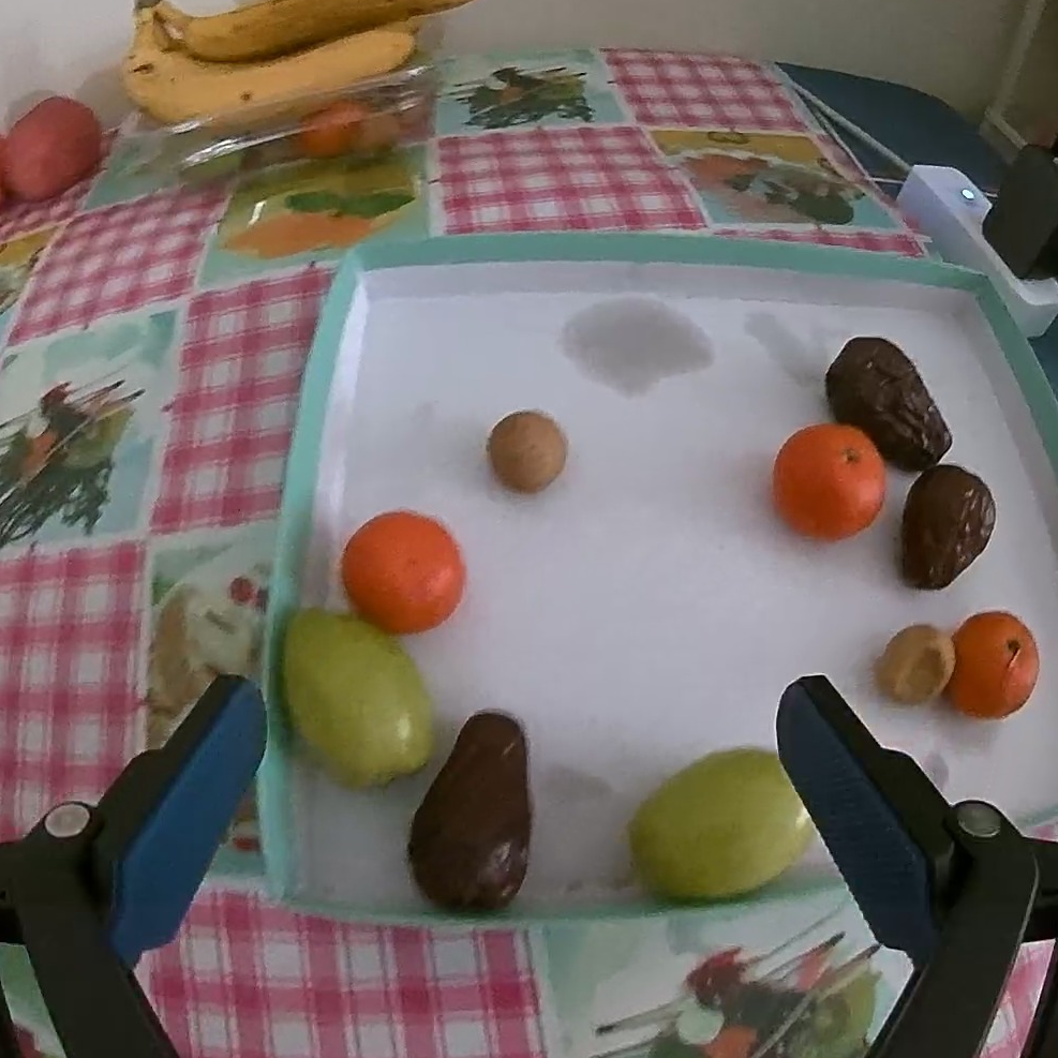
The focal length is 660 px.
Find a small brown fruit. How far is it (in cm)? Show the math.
Location: (529, 447)
Edges: (508, 416), (547, 486)
Size in the image = √((547 - 508)² + (486 - 416)²) = 80 px
Actual size ≈ 2.5 cm
Distance from the camera = focal length × actual size / size in the image = 660 × 2.5 / 80 = 20.6 cm
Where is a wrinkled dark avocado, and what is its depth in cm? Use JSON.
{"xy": [874, 385], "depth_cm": 20.5}
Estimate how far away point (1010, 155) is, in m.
0.385
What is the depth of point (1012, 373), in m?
0.227
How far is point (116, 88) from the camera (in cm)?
36.6
